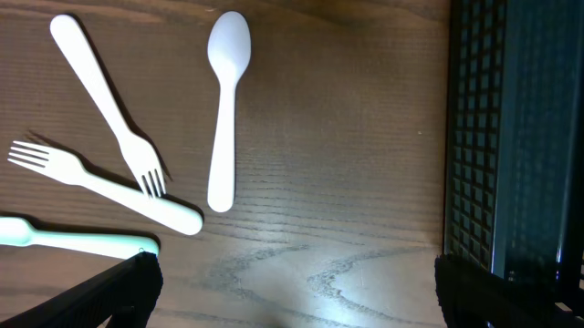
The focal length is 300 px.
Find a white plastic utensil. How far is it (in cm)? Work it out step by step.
Pixel: (57, 164)
Edge pixels: (14, 146), (201, 224)
Span in the image = √((201 − 14)² + (224 − 146)²) = 203 px
True span ≈ 17.0 cm
Distance = focal length × true span ÷ span in the image = 300 × 17.0 ÷ 203 = 25.1 cm
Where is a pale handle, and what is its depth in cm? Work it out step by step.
Pixel: (69, 37)
Edge pixels: (81, 80), (101, 69)
Span in the image = √((101 − 81)² + (80 − 69)²) = 23 px
True span ≈ 1.8 cm
Distance = focal length × true span ÷ span in the image = 300 × 1.8 ÷ 23 = 23.5 cm
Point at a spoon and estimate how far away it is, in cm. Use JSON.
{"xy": [120, 246], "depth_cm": 25.3}
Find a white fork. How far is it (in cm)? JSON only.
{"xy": [139, 153], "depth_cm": 24.1}
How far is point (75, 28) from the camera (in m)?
0.228
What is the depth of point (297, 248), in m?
0.258
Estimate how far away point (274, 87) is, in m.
0.239
